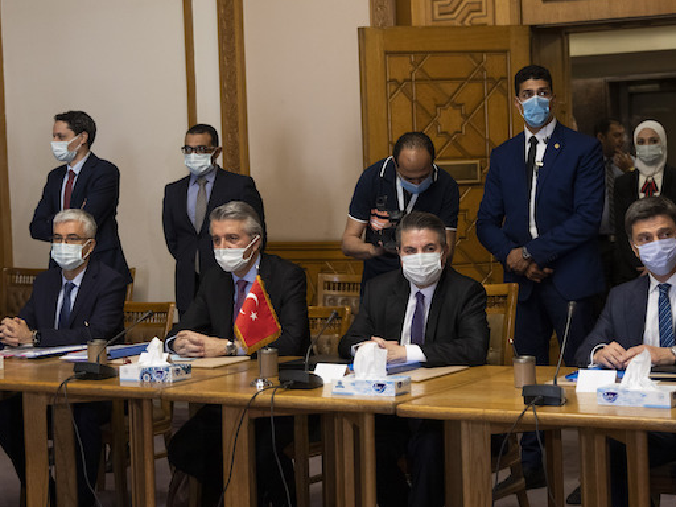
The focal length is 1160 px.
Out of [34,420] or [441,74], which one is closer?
[34,420]

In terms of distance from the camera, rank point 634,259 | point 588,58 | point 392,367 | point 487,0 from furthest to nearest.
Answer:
point 588,58, point 487,0, point 634,259, point 392,367

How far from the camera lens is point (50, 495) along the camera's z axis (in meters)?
4.25

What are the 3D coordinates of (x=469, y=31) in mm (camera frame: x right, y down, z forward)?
(702, -1188, 6191)

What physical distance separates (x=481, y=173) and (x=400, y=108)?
22.4 inches

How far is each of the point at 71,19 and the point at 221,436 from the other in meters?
4.39

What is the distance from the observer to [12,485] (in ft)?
16.9

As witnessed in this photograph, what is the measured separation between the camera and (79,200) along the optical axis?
18.4ft

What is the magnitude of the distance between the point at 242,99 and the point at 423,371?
3.83 meters

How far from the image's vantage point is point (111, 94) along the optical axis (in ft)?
24.4

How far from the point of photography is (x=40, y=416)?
362 cm

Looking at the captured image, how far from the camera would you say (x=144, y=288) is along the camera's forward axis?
24.2 feet

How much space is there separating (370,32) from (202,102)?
1458mm

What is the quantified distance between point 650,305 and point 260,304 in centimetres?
127

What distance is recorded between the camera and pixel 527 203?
4.76 meters

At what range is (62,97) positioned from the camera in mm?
7582

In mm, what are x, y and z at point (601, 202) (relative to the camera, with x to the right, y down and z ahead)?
(1054, -203, 4627)

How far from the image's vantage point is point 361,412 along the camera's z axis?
3.07 metres

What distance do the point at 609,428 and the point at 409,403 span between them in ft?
1.71

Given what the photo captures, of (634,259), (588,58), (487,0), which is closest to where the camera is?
(634,259)

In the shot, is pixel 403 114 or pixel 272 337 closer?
pixel 272 337

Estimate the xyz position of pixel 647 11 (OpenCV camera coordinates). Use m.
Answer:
(1.64, -1.28, 6.11)
